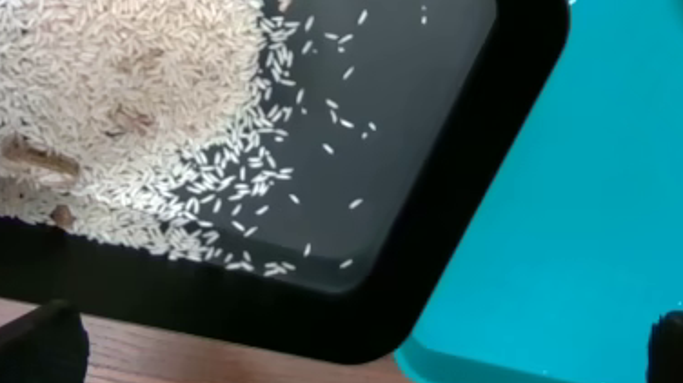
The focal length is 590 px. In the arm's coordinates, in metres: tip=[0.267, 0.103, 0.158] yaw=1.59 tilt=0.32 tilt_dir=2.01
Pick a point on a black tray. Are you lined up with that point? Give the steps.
Black tray: pixel (447, 86)
Where the gripper would land: (253, 81)
Error right in the image ≈ 0.089 m
Error up in the image ≈ -0.009 m
Image right, in the arm's axes = (cos(yaw), sin(yaw)) = (cos(1.59), sin(1.59)) = (-0.019, 1.000)
Image up, in the arm's axes = (-sin(yaw), cos(yaw)) = (-1.000, -0.019)
Move = error right × image right + error up × image up = 0.089 × (-0.019, 1.000) + (-0.009) × (-1.000, -0.019) = (0.007, 0.089) m
New position = tip + move = (0.267, 0.103) + (0.007, 0.089) = (0.274, 0.192) m
Length of the move = √(0.007² + 0.089²) = 0.089 m
Lined up (within 0.02 m)? 0.089 ≥ 0.02, so no
